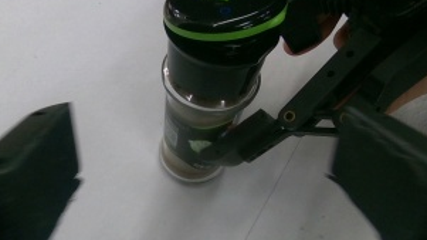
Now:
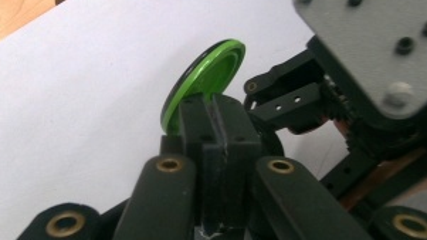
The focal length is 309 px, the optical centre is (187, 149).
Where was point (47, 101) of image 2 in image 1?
[31, 37]
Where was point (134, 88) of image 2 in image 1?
[123, 26]
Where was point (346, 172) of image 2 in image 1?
[351, 58]
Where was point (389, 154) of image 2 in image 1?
[400, 28]
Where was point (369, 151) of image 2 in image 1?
[377, 28]
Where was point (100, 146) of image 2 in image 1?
[86, 80]
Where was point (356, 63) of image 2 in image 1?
out of view
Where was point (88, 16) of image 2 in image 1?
out of view
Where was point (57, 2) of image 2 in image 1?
out of view
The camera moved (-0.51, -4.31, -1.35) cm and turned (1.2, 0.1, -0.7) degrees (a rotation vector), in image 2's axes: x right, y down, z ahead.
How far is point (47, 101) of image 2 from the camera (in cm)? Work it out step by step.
Same point in image 1: (31, 37)
Lens distortion: small
With the camera's turn undone = (31, 37) rotated by (-1.2, -0.1, 0.7) degrees = (33, 42)
Disparity in y = 42 - 101 = -59 px
Pixels from centre = 42 - 149 = -107 px
Depth = (focal length × move down - pixels from centre × move ahead) / disparity = (309 × (-4.31) - (-107) × (-1.35)) / (-59) = (-1331.79 - 144.45) / (-59) = -1476.24 / (-59) = 25.0 cm
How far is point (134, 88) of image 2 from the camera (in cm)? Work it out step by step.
Same point in image 1: (123, 26)
Lens distortion: small
With the camera's turn undone = (123, 26) rotated by (-1.2, -0.1, 0.7) degrees = (124, 33)
Disparity in y = 33 - 88 = -55 px
Pixels from centre = 33 - 149 = -116 px
Depth = (focal length × move down - pixels from centre × move ahead) / disparity = (309 × (-4.31) - (-116) × (-1.35)) / (-55) = (-1331.79 - 156.6) / (-55) = -1488.39 / (-55) = 27.1 cm
